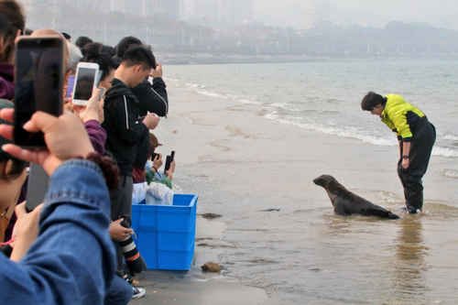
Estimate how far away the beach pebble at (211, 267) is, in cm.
897.8
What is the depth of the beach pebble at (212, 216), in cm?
1293.8
